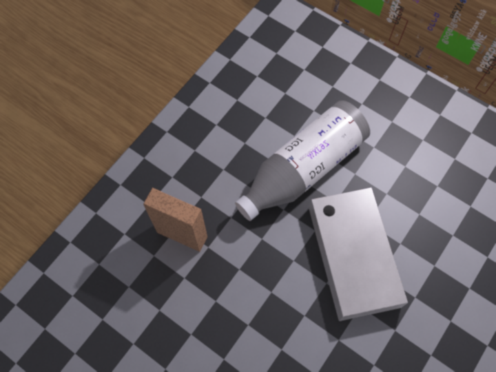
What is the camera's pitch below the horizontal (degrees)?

~68 deg

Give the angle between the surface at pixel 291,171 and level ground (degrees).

~16 deg

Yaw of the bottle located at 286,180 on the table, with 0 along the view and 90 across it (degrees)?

~49 deg

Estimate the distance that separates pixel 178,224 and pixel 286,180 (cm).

~14.5 cm

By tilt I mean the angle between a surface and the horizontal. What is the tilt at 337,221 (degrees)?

~0 deg

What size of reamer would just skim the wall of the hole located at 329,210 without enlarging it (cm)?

~1.5 cm

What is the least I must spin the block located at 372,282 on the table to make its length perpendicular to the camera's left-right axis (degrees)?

~11 deg

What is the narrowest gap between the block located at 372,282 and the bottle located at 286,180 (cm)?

~1.4 cm

